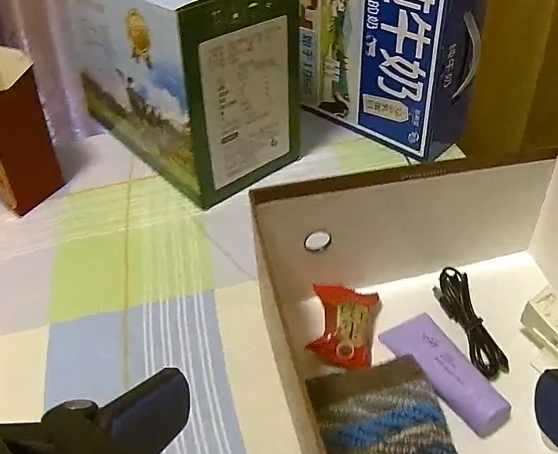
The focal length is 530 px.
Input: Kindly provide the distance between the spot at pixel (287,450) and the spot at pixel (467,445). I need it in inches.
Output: About 4.6 in.
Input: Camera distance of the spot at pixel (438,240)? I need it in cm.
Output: About 39.2 cm.
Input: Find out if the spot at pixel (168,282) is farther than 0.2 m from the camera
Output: Yes.
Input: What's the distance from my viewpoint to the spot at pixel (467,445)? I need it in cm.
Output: About 30.8 cm.
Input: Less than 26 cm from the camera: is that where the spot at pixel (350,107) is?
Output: No.
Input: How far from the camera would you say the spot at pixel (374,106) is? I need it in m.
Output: About 0.538 m.
